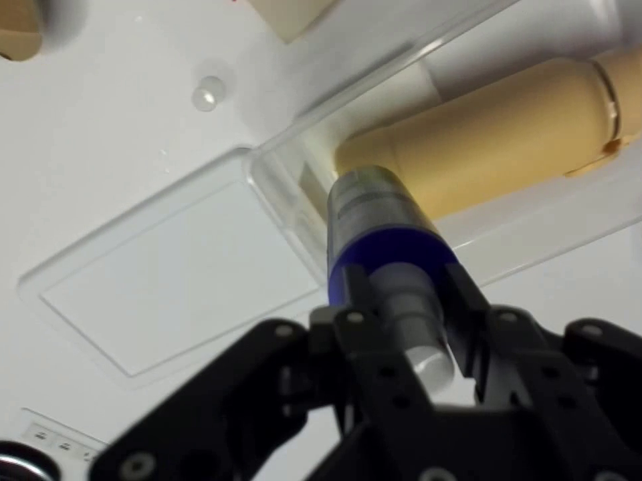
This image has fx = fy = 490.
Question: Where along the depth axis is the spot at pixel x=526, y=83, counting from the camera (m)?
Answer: ~0.377 m

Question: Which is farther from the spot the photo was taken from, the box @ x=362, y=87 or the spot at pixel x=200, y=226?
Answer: The spot at pixel x=200, y=226

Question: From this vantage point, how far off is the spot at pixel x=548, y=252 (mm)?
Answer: ~524 mm

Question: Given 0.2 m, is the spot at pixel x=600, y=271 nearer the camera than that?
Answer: No

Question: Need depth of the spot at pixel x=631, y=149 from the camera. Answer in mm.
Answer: ~461 mm

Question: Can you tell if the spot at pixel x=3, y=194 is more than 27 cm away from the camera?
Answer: Yes

